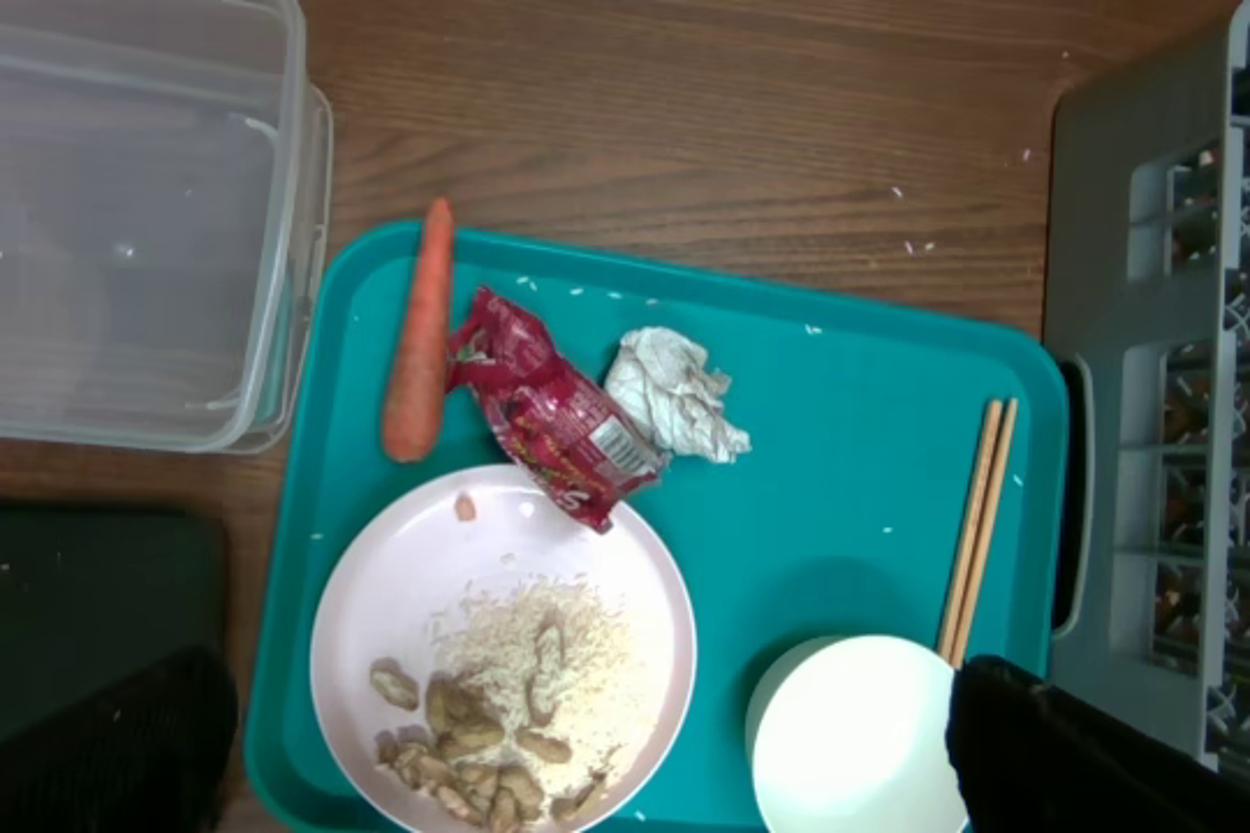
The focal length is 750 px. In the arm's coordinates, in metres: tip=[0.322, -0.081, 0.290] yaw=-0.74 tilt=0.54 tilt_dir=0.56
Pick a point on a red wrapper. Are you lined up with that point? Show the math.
Red wrapper: at (563, 431)
Going straight down, the gripper lands at: (497, 520)
Gap right in the image ≈ 0.032 m
Gap up in the image ≈ 0.045 m
Image right, in the arm's axes = (cos(yaw), sin(yaw)) = (cos(-0.74), sin(-0.74)) = (0.738, -0.674)
Image up, in the arm's axes = (-sin(yaw), cos(yaw)) = (0.674, 0.738)
Move = gap right × image right + gap up × image up = 0.032 × (0.738, -0.674) + 0.045 × (0.674, 0.738) = (0.054, 0.012) m
New position = tip + move = (0.322, -0.081) + (0.054, 0.012) = (0.376, -0.069) m
Length of the move = √(0.054² + 0.012²) = 0.055 m
Lined up (within 0.02 m)? 0.055 ≥ 0.02, so no
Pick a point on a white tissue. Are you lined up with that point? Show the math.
White tissue: at (663, 385)
Going straight down, the gripper lands at: (497, 520)
Gap right in the image ≈ 0.077 m
Gap up in the image ≈ 0.067 m
Image right, in the arm's axes = (cos(yaw), sin(yaw)) = (cos(-0.74), sin(-0.74)) = (0.738, -0.674)
Image up, in the arm's axes = (-sin(yaw), cos(yaw)) = (0.674, 0.738)
Move = gap right × image right + gap up × image up = 0.077 × (0.738, -0.674) + 0.067 × (0.674, 0.738) = (0.102, -0.002) m
New position = tip + move = (0.322, -0.081) + (0.102, -0.002) = (0.424, -0.083) m
Length of the move = √(0.102² + (-0.002)²) = 0.102 m
Lined up (within 0.02 m)? 0.102 ≥ 0.02, so no
